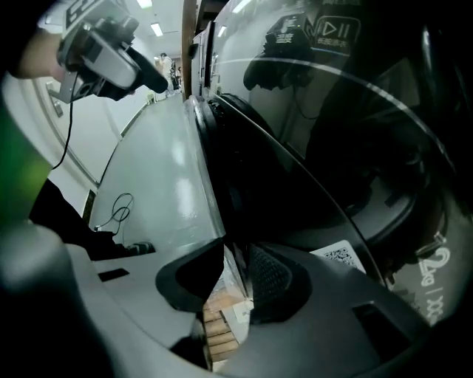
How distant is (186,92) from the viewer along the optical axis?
3.735 ft
